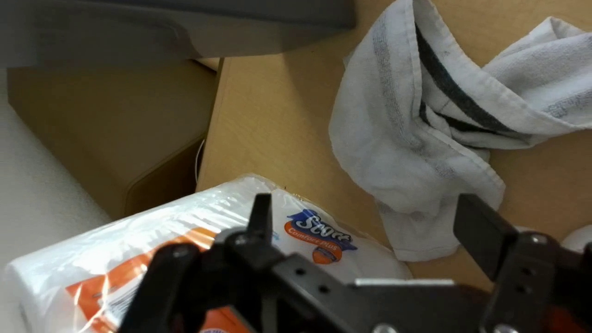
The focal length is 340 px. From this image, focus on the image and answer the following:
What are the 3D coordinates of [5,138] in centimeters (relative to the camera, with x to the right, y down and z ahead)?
(-74.7, -7.5, 86.8)

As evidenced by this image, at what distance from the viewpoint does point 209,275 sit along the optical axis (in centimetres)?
10.9

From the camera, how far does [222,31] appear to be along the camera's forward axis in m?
0.25

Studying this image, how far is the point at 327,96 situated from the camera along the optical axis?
40.7 centimetres

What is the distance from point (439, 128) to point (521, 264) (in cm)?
15.5

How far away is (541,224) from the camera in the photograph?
0.31 metres

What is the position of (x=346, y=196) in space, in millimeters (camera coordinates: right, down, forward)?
(61, 36, 426)

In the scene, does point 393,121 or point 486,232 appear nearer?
point 486,232

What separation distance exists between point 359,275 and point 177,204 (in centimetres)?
22.2

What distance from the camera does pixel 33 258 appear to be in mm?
296

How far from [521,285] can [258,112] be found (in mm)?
421

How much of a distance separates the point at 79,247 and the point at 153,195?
0.37m

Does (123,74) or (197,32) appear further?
(123,74)

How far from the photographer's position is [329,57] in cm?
39.4

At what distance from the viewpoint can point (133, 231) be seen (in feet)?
1.12

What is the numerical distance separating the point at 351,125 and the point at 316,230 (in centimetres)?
18.5

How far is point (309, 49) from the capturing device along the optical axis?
405 mm

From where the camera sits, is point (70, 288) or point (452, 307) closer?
point (452, 307)

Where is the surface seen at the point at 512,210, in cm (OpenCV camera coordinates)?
(20.3, 4.0, 32.2)

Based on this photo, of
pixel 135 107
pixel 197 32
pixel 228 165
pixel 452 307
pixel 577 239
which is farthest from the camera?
pixel 135 107

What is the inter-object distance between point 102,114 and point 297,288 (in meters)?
0.78

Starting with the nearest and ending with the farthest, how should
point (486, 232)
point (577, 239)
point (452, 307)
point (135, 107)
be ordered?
point (452, 307) < point (486, 232) < point (577, 239) < point (135, 107)

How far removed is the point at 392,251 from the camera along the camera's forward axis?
0.41 m
